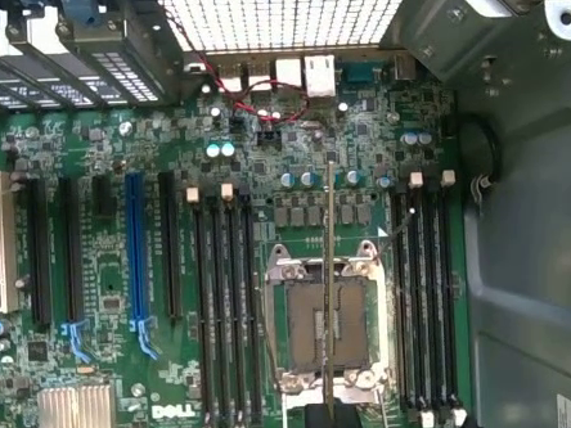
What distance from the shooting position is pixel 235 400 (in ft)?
1.027

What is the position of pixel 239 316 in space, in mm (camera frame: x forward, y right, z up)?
(318, -29, -65)

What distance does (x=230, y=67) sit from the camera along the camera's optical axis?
0.308m

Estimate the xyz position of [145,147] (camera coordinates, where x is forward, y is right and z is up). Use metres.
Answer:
(0.324, -0.088, 0.042)

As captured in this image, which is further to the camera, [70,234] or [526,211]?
[70,234]

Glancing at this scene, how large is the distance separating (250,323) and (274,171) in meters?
0.097

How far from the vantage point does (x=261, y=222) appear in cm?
32.3

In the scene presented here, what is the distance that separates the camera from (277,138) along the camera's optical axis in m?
0.318

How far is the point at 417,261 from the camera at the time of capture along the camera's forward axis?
12.59 inches

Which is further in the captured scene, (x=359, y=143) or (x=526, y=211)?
(x=359, y=143)

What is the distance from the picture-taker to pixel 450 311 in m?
0.318

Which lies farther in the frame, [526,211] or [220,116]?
[220,116]

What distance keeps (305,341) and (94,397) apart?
0.135 metres

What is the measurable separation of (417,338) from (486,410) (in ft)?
0.194

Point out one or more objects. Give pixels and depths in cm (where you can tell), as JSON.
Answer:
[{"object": "processor socket", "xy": [301, 320], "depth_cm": 31.9}, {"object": "ram", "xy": [329, 264]}]

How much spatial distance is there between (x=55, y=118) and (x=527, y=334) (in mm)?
302

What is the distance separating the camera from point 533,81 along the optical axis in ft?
0.743

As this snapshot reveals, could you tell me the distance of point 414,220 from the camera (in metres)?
0.321
